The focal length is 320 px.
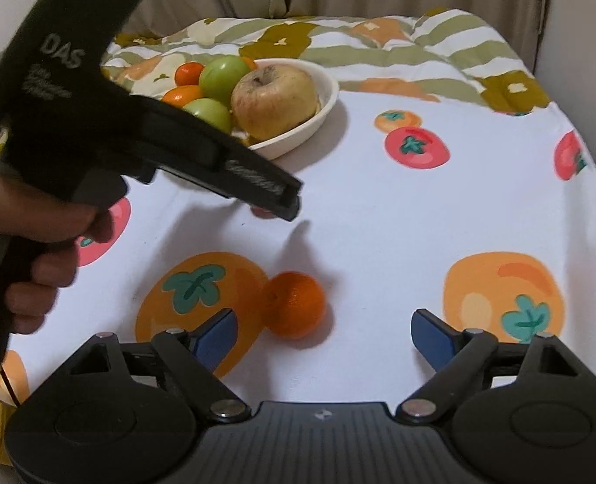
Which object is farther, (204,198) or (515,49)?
(515,49)

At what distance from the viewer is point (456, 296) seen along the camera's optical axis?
178 millimetres

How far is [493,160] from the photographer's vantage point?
24.3 cm

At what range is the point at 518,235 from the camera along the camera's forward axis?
195 mm

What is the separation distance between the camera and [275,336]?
0.595ft

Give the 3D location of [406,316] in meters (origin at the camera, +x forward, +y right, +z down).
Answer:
(0.177, 0.062, 0.044)

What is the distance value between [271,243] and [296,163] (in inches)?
3.28

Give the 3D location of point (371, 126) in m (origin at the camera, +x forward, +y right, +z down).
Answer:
(0.290, 0.069, -0.111)

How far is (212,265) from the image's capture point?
21.8 centimetres

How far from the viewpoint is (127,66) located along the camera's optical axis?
1.03 metres

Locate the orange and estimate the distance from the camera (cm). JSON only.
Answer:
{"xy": [296, 311], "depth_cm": 16.1}

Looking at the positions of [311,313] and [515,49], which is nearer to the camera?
[311,313]

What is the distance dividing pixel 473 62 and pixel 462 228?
803mm

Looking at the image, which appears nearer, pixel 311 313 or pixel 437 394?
pixel 437 394

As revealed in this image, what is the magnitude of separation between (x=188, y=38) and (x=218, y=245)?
134.7 cm

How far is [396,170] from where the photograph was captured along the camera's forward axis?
25.0cm

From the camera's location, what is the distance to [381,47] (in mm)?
816

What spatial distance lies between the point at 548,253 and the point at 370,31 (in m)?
0.96
